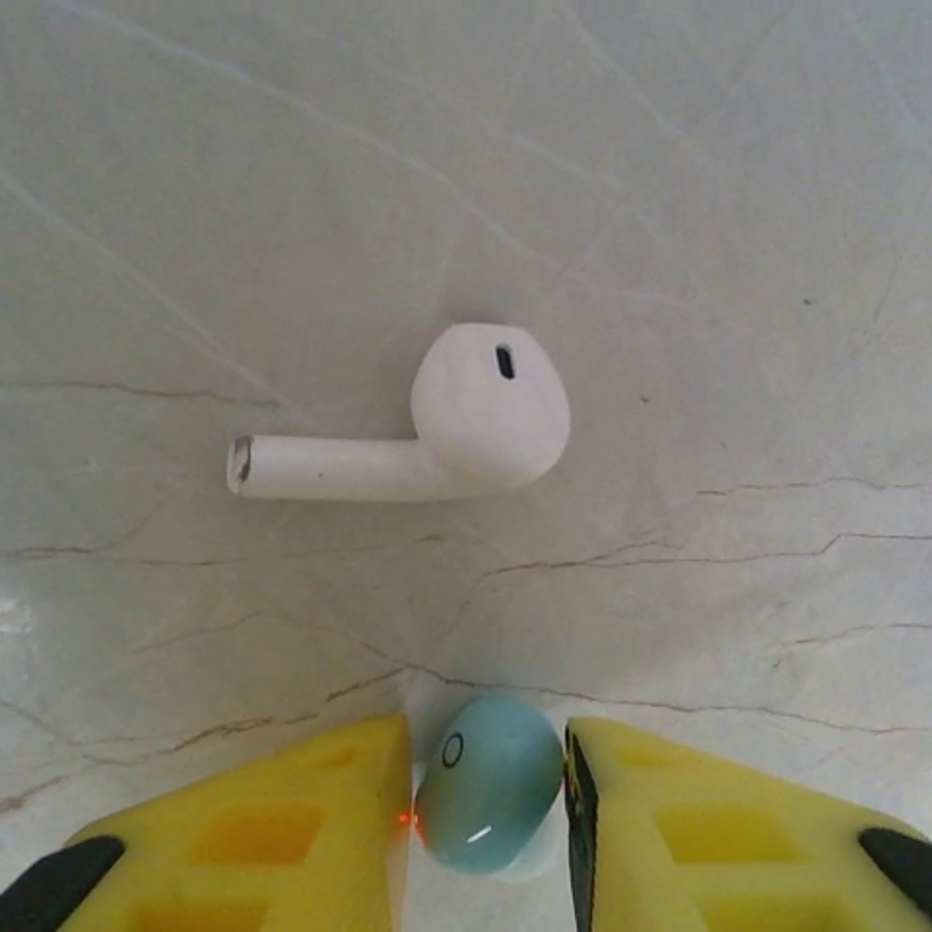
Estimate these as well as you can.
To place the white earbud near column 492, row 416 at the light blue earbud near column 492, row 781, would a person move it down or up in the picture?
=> Down.
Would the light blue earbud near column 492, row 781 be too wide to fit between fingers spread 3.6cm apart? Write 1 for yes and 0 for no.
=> 0
